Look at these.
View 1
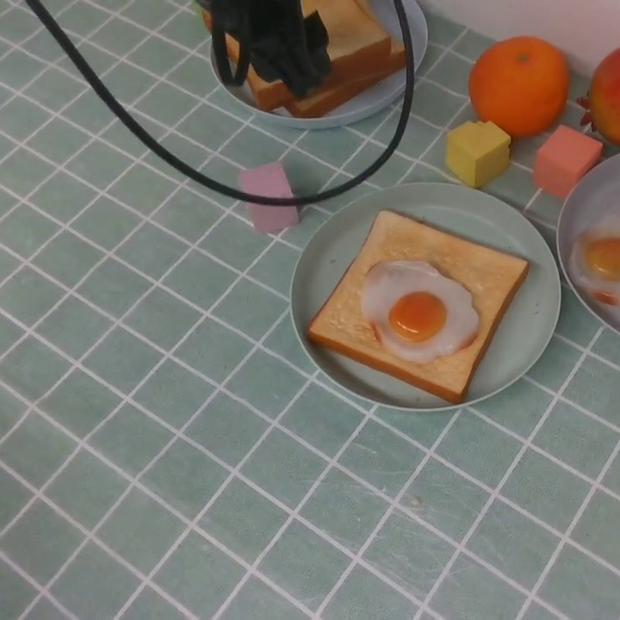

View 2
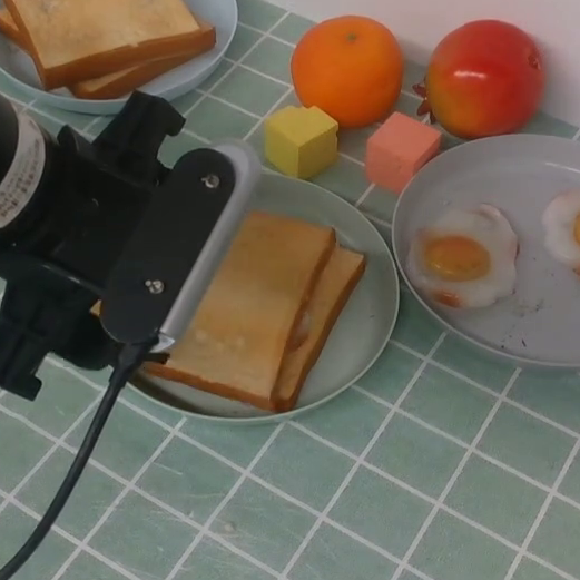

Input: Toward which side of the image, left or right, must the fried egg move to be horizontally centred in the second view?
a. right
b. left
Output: b.
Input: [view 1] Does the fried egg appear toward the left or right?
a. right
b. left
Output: a.
